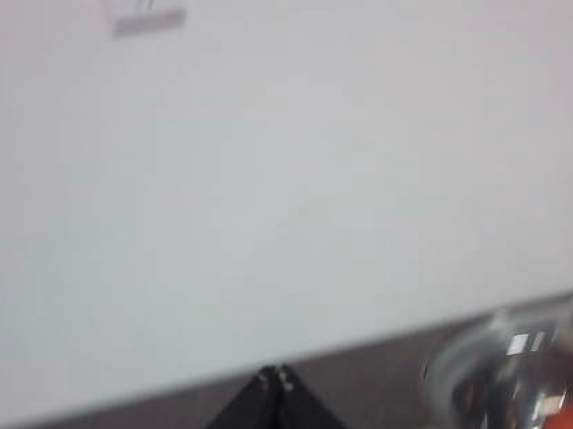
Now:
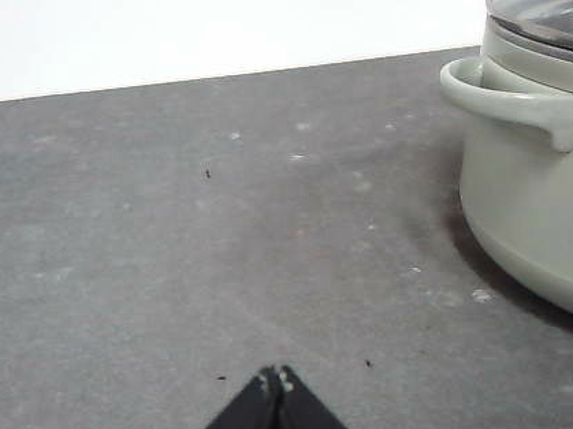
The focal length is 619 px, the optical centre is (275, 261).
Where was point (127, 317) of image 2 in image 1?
out of view
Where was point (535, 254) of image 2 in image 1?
out of view
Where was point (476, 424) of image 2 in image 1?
out of view
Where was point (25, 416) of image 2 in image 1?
out of view
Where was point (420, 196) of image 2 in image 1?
out of view
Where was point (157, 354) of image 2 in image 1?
out of view
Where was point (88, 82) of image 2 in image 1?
[84, 403]
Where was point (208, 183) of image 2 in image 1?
out of view
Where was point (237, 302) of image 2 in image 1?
out of view
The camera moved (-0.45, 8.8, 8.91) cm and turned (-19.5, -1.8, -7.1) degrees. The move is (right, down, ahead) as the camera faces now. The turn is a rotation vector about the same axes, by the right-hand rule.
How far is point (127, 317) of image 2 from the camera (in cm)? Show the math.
Same point in image 1: out of view, so can't triangulate
Depth ≈ 36.2 cm
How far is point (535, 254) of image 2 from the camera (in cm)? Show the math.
Same point in image 1: out of view, so can't triangulate
Depth ≈ 30.4 cm
